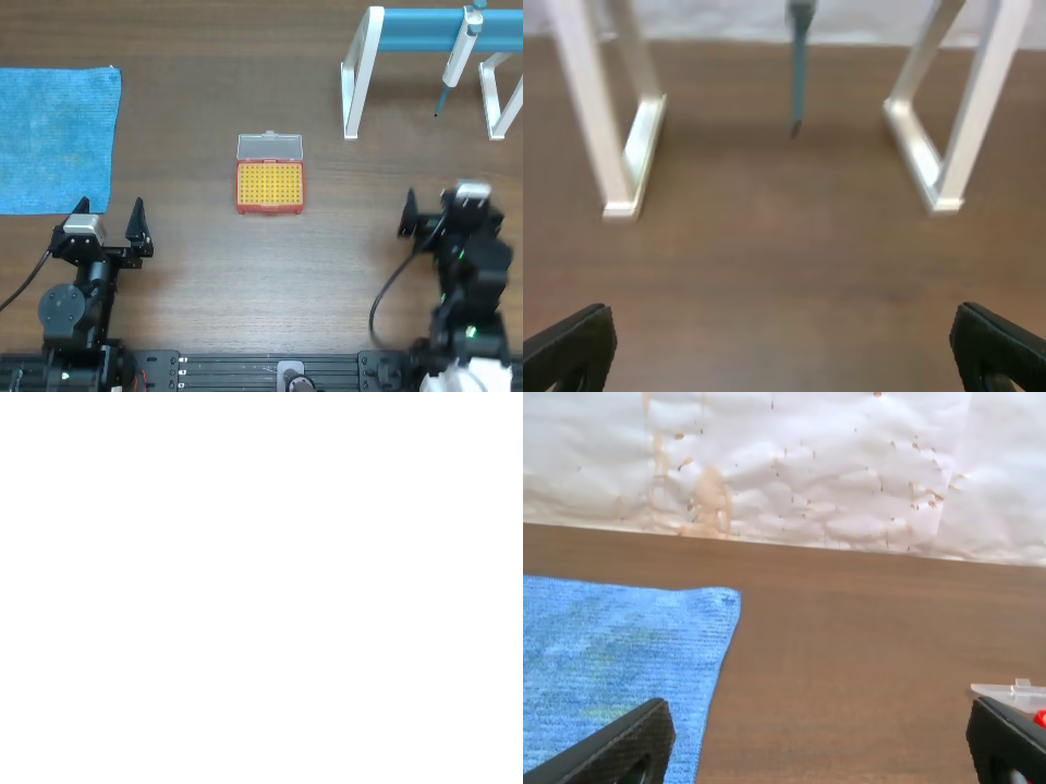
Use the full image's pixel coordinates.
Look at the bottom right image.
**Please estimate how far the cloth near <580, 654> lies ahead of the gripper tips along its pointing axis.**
Around 184 millimeters

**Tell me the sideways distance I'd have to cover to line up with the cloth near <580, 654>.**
Left: 231 millimeters

